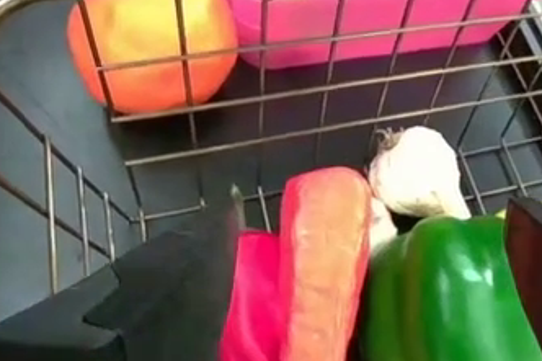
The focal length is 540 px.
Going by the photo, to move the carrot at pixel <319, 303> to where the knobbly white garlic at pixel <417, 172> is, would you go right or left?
right

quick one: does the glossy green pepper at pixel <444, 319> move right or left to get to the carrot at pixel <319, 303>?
left

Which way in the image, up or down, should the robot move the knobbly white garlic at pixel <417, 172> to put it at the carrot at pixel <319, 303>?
down

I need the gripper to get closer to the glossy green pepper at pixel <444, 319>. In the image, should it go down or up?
down

